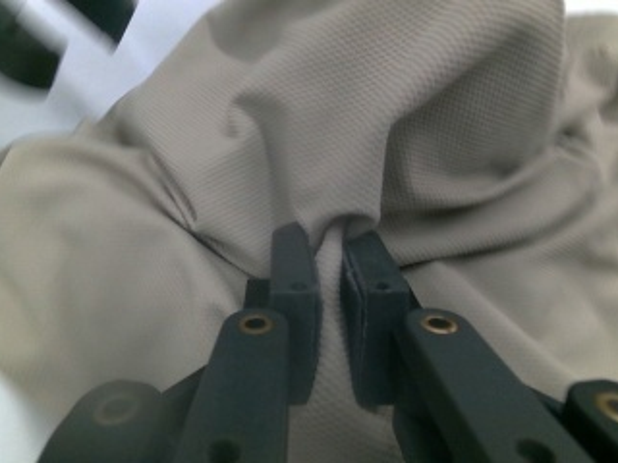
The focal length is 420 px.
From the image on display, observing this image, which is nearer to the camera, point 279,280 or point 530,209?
point 279,280

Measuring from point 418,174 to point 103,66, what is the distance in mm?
171

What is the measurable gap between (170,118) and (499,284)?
0.139 m

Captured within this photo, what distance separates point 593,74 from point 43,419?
0.280m

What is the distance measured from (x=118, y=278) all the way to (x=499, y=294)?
139mm

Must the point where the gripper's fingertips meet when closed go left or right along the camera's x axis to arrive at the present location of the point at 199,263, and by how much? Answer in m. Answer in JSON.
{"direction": "left", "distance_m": 0.032}

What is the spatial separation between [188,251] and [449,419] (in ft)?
0.264

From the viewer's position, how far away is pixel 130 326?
0.108m

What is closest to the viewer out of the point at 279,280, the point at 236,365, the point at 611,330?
the point at 236,365

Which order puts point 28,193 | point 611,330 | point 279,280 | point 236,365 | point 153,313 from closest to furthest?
1. point 236,365
2. point 279,280
3. point 153,313
4. point 28,193
5. point 611,330

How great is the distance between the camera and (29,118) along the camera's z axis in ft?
0.602

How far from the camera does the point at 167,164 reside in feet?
0.420

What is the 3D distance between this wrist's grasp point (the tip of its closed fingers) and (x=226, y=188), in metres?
0.031

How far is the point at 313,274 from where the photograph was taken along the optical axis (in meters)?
0.085

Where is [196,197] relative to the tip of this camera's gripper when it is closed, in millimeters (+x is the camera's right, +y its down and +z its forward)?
(-33, -16, 3)

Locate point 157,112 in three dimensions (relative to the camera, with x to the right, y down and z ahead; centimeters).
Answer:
(-5.3, -4.1, 14.3)

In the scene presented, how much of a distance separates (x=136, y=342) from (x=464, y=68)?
0.103m

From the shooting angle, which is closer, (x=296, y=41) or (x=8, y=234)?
(x=296, y=41)

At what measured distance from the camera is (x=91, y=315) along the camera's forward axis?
11.2 cm

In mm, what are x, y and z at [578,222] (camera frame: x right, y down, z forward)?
(115, -4, 186)

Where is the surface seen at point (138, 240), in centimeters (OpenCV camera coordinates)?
(-5.0, 0.3, 11.9)

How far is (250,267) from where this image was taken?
11.3 centimetres

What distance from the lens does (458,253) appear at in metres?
0.167

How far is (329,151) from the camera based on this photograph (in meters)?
0.100

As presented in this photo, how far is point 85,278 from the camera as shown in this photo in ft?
0.381

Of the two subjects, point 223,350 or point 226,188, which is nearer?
point 223,350

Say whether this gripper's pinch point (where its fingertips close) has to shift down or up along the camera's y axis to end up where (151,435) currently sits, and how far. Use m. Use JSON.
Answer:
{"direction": "down", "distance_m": 0.018}
